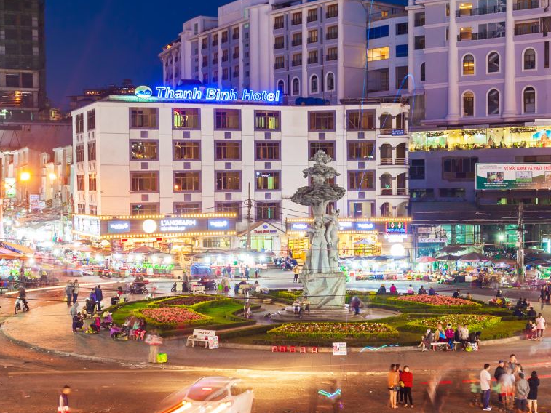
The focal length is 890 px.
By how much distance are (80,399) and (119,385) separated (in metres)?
2.22

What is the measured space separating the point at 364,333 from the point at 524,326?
25.1ft

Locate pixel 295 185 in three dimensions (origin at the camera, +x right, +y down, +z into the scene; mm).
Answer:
(1795, -1736, 76036)

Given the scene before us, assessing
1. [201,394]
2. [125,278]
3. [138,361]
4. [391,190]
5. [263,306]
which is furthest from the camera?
[391,190]

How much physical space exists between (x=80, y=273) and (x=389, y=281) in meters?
24.1

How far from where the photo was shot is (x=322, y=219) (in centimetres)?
4282

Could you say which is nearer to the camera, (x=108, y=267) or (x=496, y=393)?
(x=496, y=393)

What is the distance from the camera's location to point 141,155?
239 ft

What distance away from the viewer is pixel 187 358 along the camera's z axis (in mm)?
32759

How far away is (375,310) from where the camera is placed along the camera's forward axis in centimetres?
4287

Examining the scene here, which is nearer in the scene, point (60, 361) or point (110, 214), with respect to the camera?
point (60, 361)

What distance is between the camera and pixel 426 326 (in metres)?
36.4

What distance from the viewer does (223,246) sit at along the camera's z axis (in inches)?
2918

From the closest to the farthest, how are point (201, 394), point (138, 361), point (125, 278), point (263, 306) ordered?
point (201, 394), point (138, 361), point (263, 306), point (125, 278)

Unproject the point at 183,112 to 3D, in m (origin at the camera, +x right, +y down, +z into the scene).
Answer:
(-7.46, -7.65, 73.79)

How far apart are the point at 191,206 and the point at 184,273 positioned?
44.1ft

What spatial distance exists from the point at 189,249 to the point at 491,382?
4770cm

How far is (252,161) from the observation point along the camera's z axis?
2959 inches

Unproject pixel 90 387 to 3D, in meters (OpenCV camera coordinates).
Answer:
(-5.77, 5.69, 28.24)

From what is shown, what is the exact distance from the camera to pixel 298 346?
1326 inches

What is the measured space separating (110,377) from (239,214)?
148 feet

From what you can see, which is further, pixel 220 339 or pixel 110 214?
pixel 110 214

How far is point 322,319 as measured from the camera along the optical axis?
130 ft
